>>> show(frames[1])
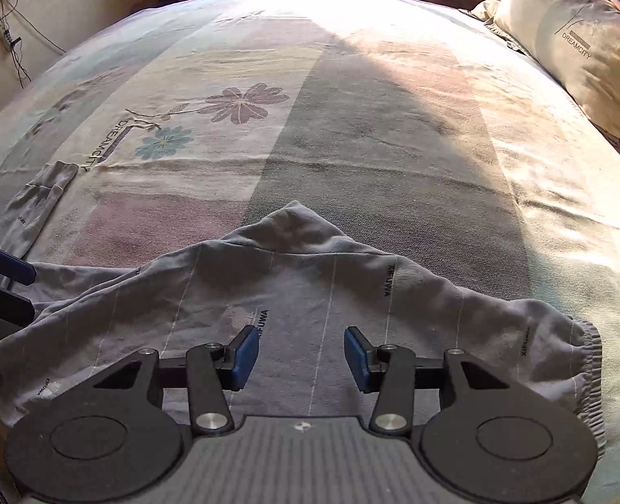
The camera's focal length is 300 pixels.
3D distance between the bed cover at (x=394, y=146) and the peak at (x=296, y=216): 14.3 centimeters
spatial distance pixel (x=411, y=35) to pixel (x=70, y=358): 76.2 centimeters
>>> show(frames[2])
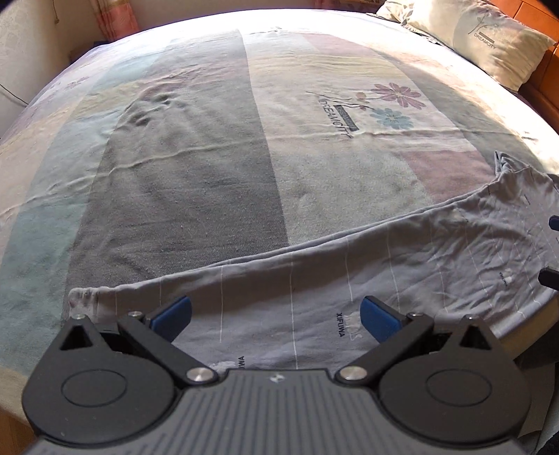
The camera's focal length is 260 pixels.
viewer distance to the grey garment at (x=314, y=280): 20.8 centimeters
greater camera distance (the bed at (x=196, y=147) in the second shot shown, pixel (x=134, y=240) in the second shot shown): the bed at (x=196, y=147) in the second shot shown
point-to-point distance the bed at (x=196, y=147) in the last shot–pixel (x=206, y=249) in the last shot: 14.7 centimeters
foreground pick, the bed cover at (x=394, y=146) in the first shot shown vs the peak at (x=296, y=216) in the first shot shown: the peak
